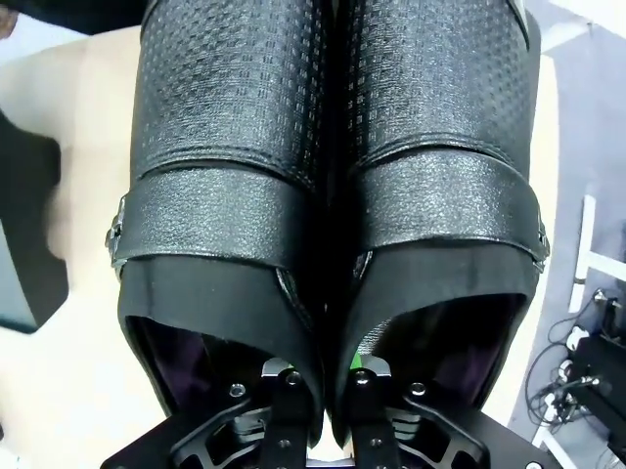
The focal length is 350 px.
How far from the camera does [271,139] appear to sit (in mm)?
97

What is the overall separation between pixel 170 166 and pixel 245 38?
44 mm

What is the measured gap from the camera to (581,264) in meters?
1.072

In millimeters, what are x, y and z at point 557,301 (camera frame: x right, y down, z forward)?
(929, 230, 1118)

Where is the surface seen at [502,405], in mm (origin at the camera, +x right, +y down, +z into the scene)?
(213, 186, 331)

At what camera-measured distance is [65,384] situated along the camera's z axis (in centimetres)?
33.2

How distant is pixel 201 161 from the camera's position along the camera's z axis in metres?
0.093

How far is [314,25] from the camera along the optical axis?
103 mm

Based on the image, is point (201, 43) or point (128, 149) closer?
point (201, 43)

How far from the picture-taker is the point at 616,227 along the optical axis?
41.77 inches

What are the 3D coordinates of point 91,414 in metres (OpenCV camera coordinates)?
(-0.274, 0.214, 0.338)

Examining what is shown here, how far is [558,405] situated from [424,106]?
1630 mm

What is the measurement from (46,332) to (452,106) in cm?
44.6

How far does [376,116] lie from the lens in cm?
9.9

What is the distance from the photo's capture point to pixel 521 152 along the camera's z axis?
0.100 m

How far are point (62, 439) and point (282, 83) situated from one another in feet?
1.757

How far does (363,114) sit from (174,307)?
7.7 cm

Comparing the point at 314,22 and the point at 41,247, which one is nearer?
the point at 314,22

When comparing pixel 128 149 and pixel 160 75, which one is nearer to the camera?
pixel 160 75

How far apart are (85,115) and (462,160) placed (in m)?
0.344

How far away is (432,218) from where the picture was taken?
87 millimetres
